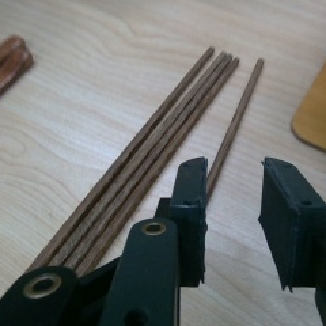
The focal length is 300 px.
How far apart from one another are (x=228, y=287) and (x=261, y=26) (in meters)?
0.189

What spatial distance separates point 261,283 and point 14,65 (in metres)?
0.216

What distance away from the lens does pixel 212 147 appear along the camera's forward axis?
176 mm

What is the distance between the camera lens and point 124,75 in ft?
0.703

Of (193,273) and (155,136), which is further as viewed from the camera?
(155,136)

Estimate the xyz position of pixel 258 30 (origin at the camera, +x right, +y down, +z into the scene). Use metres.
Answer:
(0.073, -0.101, 0.216)

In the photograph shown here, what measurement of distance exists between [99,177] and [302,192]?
0.127m

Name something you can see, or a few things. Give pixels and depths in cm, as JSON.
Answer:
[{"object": "dark wooden chopsticks", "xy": [146, 156], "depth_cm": 17.5}]

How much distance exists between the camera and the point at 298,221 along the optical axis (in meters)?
0.069

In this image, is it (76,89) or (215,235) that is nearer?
(215,235)

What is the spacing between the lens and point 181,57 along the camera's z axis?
214mm

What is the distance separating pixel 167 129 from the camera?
0.181m

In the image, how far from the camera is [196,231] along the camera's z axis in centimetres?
7.5

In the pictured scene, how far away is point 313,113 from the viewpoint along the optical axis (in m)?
0.171

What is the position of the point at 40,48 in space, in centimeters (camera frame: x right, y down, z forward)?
(-9.2, -8.8, 24.1)

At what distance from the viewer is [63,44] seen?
0.240 meters

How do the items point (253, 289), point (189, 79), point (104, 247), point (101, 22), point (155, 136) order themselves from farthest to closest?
point (101, 22)
point (189, 79)
point (155, 136)
point (104, 247)
point (253, 289)

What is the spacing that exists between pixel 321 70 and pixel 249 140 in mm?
75
